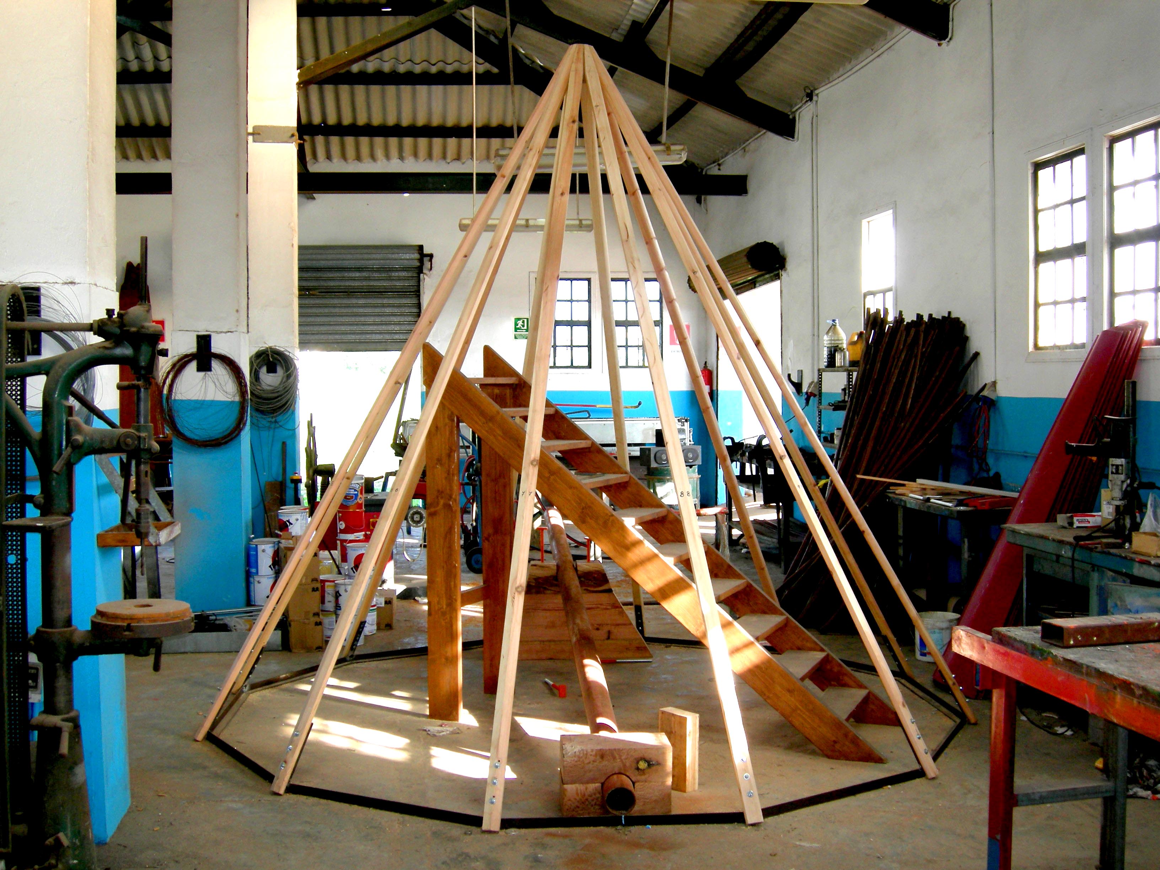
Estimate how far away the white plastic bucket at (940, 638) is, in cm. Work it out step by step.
Edge pixels: (932, 611), (932, 661)
Actual span ~ 29.4 cm
Span in pixels = 661 - 611 = 50 px
Focal length ~ 910 px
Depth = focal length * actual span / span in pixels = 910 * 29.4 / 50 = 535.1 cm
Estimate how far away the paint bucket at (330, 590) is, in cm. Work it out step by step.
Edge pixels: (331, 574), (331, 611)
Actual span ~ 24.7 cm
Span in pixels = 611 - 574 = 37 px
Depth = focal length * actual span / span in pixels = 910 * 24.7 / 37 = 607.5 cm
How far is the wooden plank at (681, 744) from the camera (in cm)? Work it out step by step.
Edge pixels: (677, 708), (677, 790)
Actual span ~ 32.9 cm
Span in pixels = 790 - 708 = 82 px
Depth = focal length * actual span / span in pixels = 910 * 32.9 / 82 = 365.1 cm
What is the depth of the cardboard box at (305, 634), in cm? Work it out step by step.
Edge pixels: (288, 635), (323, 635)
Actual span ~ 22.2 cm
Span in pixels = 323 - 288 = 35 px
Depth = focal length * actual span / span in pixels = 910 * 22.2 / 35 = 577.2 cm
